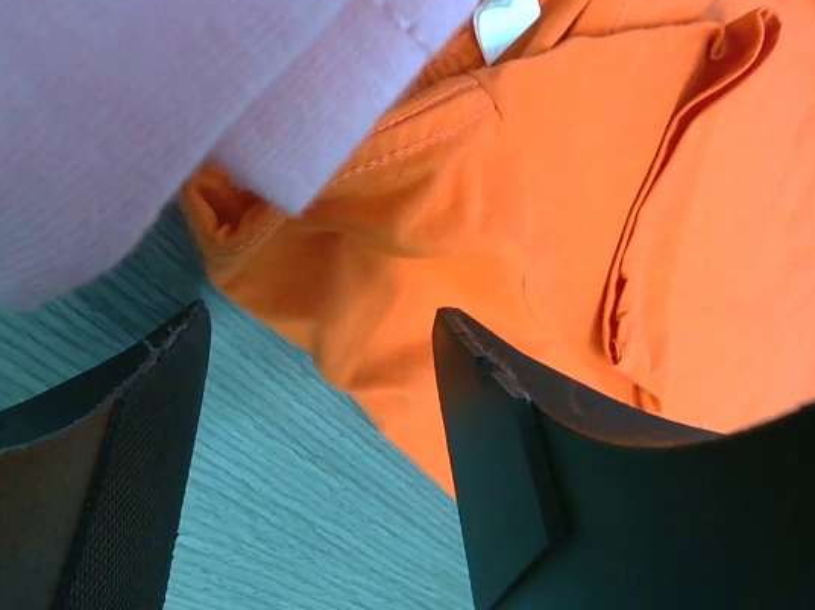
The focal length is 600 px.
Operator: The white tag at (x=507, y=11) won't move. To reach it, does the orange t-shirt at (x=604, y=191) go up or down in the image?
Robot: Up.
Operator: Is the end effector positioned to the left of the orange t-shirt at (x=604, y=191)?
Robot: Yes.
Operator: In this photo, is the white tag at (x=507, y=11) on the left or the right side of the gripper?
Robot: Right.
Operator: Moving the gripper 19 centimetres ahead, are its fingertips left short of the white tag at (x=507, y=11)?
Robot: No.
